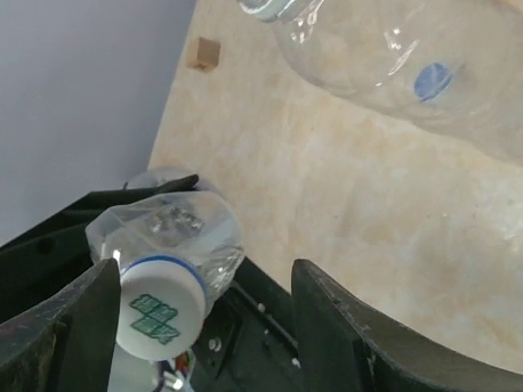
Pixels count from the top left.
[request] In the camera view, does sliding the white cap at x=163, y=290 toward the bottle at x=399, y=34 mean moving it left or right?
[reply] right
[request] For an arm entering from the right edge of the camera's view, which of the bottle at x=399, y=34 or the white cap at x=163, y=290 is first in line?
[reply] the bottle
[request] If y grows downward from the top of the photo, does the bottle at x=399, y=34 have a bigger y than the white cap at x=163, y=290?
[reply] no
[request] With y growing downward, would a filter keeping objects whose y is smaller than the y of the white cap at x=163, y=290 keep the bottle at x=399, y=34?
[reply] yes
